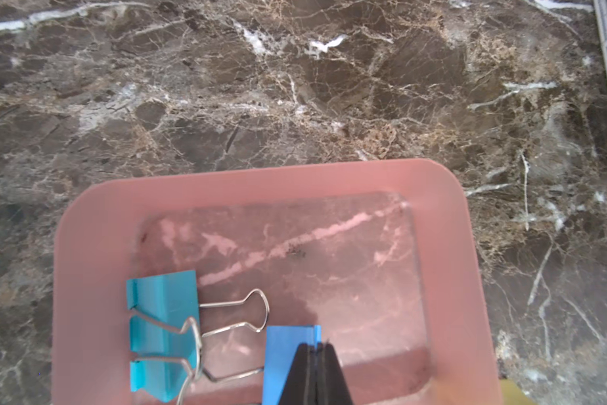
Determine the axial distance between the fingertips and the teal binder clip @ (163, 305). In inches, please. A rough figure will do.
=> 1 inch ahead.
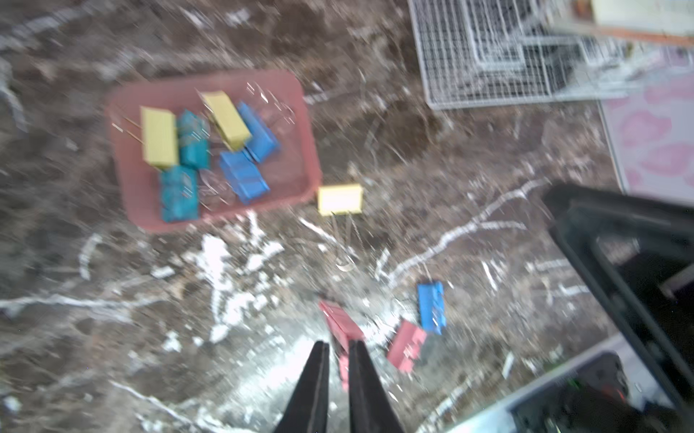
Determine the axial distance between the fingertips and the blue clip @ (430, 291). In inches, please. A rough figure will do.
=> 7 inches ahead.
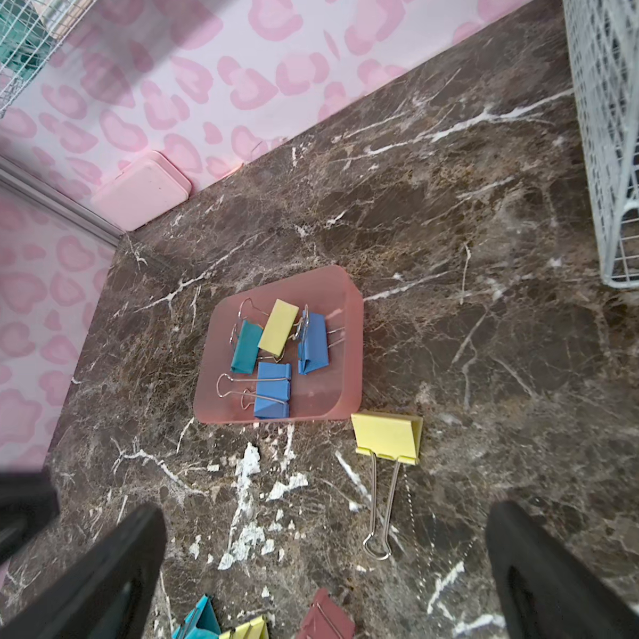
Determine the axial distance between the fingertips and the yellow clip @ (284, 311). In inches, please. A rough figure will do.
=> 10 inches ahead.
